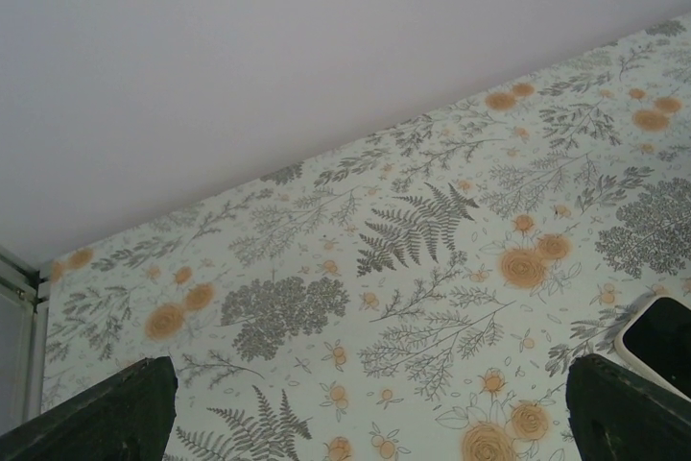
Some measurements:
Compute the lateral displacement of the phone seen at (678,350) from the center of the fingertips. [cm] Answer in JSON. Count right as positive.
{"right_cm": 25.2}
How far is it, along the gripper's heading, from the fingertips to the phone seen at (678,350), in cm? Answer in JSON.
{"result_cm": 19.2}
